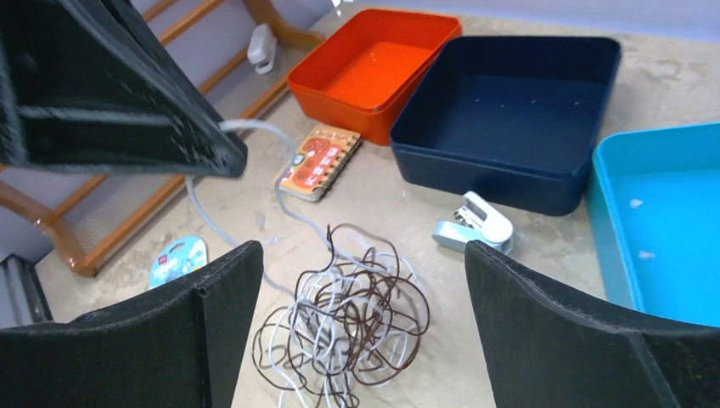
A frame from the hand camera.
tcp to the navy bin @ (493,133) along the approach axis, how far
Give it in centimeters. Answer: Roughly 24.1 centimeters ahead of the tips.
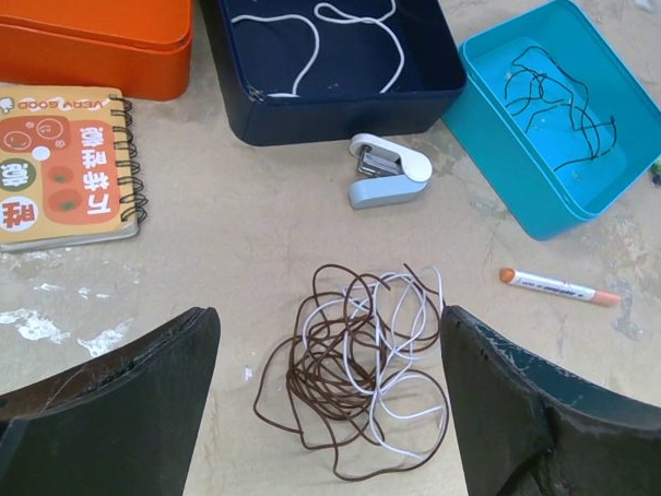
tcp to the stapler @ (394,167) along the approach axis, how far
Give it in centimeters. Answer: Roughly 20.8 centimeters ahead of the tips.
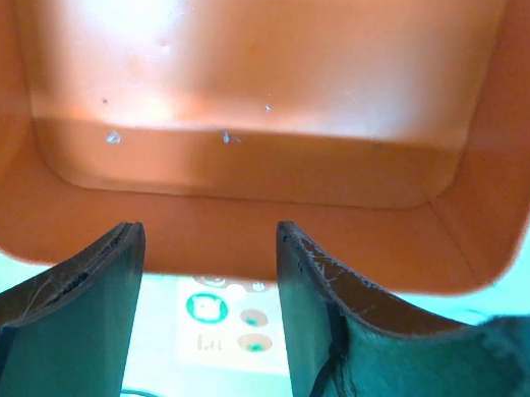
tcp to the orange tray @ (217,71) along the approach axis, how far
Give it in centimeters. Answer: Roughly 6.2 centimeters ahead of the tips.
